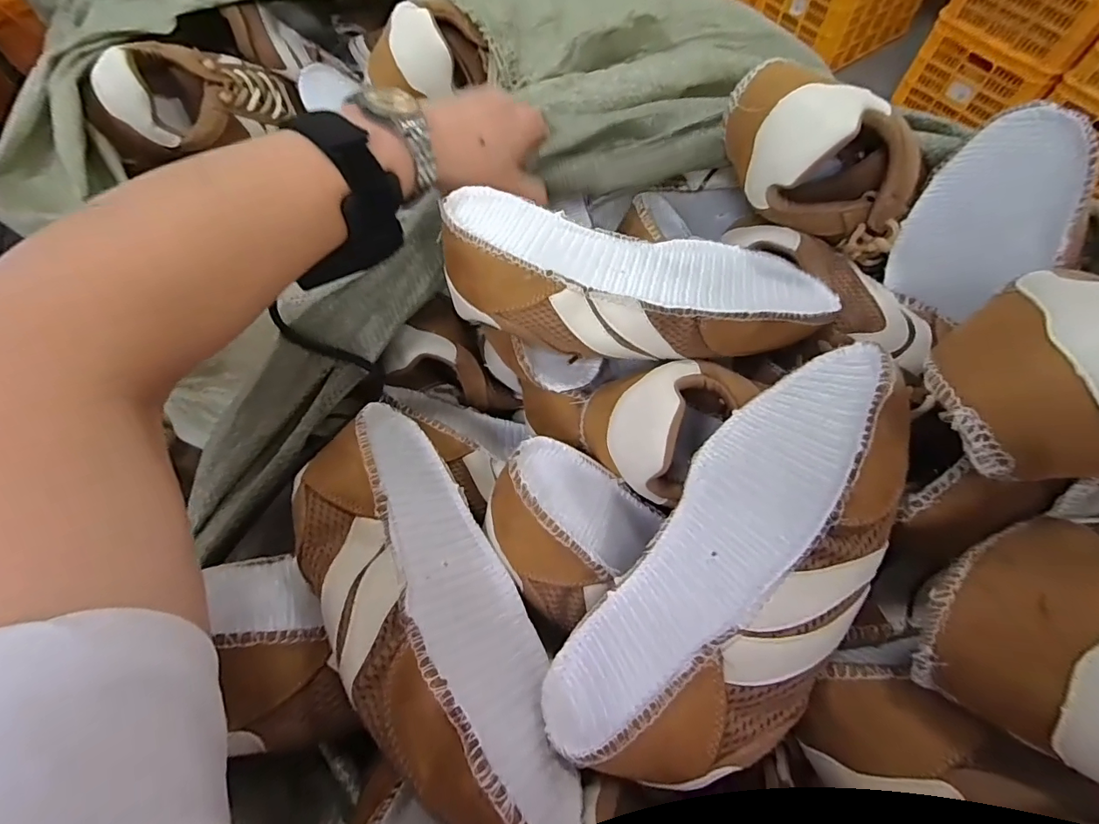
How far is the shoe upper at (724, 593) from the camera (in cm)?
21.3
